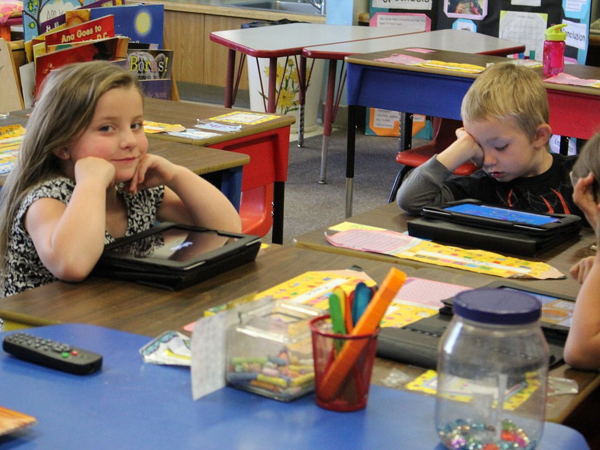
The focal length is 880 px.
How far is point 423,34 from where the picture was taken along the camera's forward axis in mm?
4702

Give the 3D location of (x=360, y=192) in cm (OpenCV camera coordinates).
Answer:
(32, -17, 466)

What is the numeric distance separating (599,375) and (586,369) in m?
0.02

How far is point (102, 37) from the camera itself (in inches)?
132

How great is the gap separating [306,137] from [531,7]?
1620 mm

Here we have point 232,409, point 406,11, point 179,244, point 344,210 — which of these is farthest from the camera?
point 406,11

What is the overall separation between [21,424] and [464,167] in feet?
8.49

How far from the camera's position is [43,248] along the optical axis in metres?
1.45

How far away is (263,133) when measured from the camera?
108 inches

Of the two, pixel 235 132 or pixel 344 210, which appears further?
pixel 344 210

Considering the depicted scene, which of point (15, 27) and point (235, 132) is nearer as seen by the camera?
point (235, 132)

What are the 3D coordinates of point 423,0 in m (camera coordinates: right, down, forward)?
(0.82, -1.49, 5.83)

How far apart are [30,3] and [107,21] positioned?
626 mm

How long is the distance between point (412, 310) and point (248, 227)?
1.52 meters

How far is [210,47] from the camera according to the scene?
265 inches

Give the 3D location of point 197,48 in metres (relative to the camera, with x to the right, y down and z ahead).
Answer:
(-0.79, -1.36, 6.81)

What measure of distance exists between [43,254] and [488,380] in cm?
82

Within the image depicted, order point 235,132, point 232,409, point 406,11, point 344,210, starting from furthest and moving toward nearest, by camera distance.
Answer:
point 406,11, point 344,210, point 235,132, point 232,409

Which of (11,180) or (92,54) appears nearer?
(11,180)

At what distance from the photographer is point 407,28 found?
594 cm

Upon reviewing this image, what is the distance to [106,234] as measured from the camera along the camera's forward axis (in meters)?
1.62

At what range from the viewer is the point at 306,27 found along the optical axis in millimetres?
5219

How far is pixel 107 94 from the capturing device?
1.60m
